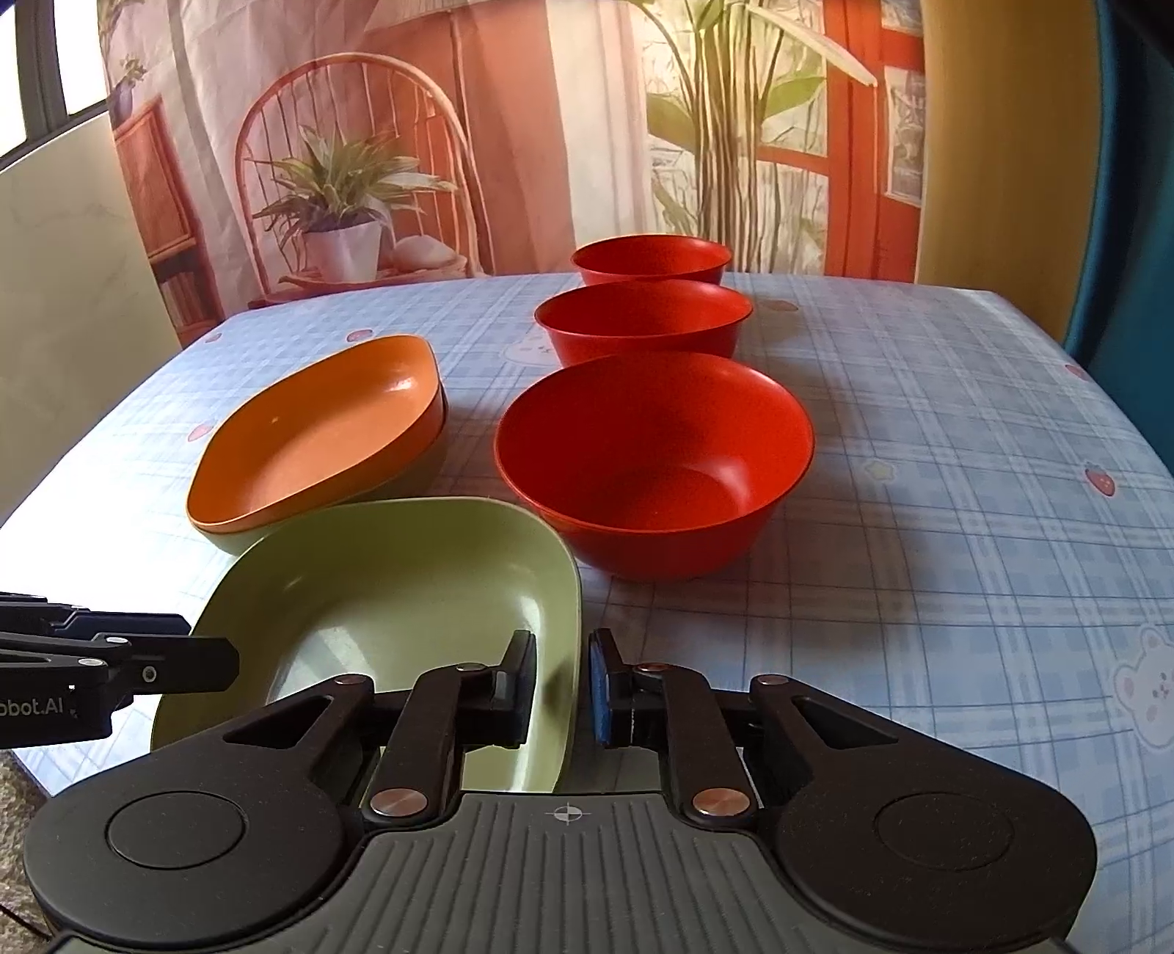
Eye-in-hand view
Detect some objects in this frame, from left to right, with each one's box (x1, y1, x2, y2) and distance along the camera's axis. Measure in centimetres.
1. printed fabric backdrop: [98, 0, 925, 345], 58.3 cm
2. orange bowl: [186, 335, 445, 534], 31.3 cm
3. red bowl: [494, 352, 814, 580], 25.4 cm
4. red bowl: [535, 279, 754, 366], 32.5 cm
5. red bowl: [572, 234, 732, 285], 41.7 cm

